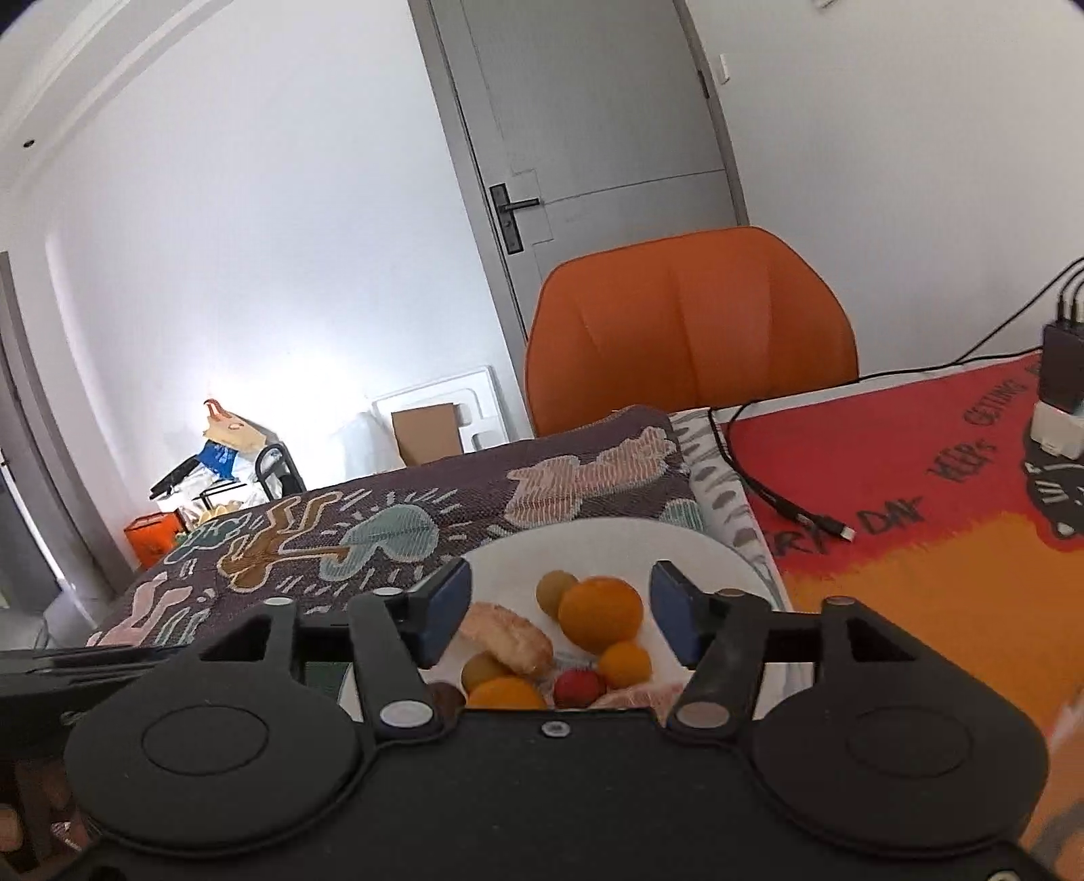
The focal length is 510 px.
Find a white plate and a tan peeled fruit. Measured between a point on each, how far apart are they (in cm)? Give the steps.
White plate: pixel (603, 545), depth ≈ 28.1 cm
Tan peeled fruit: pixel (555, 582), depth ≈ 26.8 cm
Gap in the image plane ≈ 3.3 cm
Depth gap = 28.1 - 26.8 = 1.3 cm
Total distance = √(gap in the image plane² + depth gap²) = √(3.3² + 1.3²) = 3.5 cm
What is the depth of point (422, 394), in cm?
174.4
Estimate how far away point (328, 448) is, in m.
1.85
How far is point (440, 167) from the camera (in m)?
1.44
